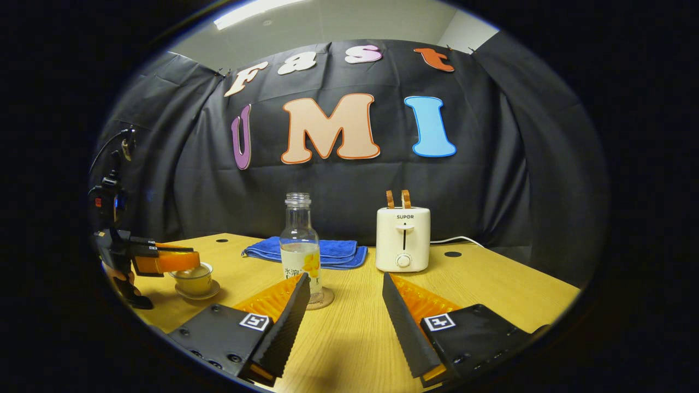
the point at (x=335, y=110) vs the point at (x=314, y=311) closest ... The point at (x=314, y=311)
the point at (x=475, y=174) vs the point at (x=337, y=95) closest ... The point at (x=475, y=174)
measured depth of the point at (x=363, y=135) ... 561 mm
